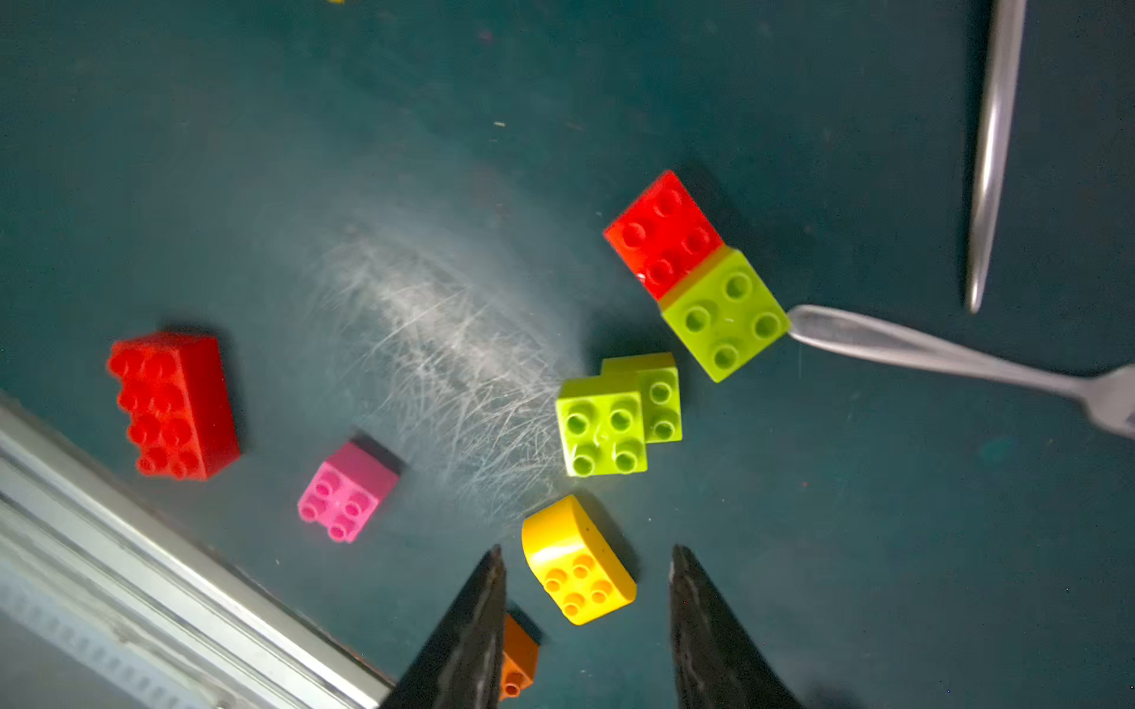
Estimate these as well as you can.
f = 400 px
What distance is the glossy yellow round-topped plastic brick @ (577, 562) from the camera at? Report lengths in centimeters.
Depth: 18.7 cm.
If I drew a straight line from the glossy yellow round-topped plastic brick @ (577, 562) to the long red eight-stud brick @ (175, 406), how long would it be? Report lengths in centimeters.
About 19.9 cm apart.
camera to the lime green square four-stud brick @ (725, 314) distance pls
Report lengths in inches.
Roughly 5.2 in from the viewpoint.
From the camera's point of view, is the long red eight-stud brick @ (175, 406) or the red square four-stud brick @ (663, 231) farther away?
The farther one is the long red eight-stud brick.
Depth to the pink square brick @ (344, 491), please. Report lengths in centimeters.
Close to 19.1 cm.
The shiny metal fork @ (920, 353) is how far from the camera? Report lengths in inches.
6.5 in, roughly.
